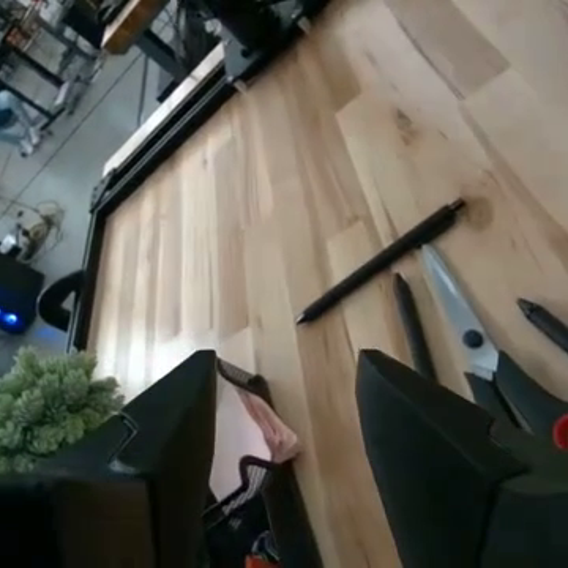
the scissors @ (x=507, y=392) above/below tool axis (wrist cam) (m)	down 0.083
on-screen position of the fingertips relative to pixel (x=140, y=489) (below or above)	above
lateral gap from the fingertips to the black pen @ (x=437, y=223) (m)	right 0.114
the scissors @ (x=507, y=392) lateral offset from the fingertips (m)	right 0.121
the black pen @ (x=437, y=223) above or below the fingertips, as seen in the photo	above
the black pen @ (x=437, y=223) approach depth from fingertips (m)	0.237
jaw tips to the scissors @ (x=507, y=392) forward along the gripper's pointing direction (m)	0.130
